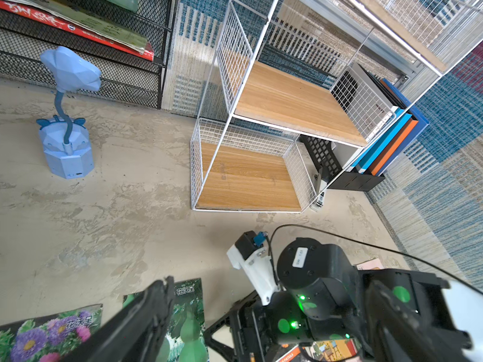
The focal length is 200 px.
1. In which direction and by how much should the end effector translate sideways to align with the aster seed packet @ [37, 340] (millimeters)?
Left by 277mm.
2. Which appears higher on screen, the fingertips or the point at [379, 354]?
The fingertips.
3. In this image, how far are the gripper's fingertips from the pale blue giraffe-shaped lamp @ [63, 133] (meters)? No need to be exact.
~0.41m.
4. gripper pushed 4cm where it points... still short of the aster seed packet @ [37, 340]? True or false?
True.
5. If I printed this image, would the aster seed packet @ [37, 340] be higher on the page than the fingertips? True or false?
False.
